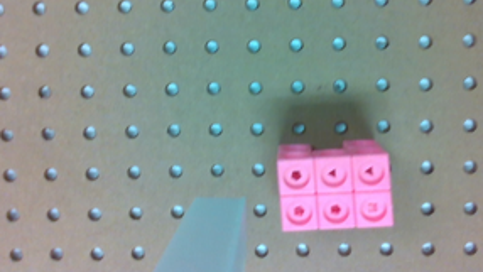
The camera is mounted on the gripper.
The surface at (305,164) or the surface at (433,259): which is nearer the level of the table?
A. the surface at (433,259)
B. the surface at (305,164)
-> A
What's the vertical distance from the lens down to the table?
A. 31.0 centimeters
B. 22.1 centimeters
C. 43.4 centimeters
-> A
